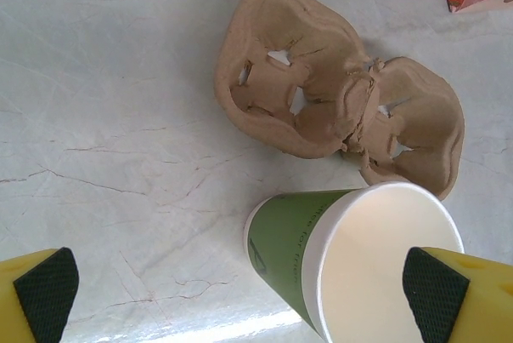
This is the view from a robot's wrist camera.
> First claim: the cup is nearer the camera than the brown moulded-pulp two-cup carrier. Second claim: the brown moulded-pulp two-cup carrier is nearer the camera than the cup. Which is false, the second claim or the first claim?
The second claim
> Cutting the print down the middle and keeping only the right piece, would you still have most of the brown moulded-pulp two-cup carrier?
Yes
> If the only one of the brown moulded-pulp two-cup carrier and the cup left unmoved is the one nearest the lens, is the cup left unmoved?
Yes
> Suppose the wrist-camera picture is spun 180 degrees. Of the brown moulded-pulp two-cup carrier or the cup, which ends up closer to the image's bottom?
The brown moulded-pulp two-cup carrier
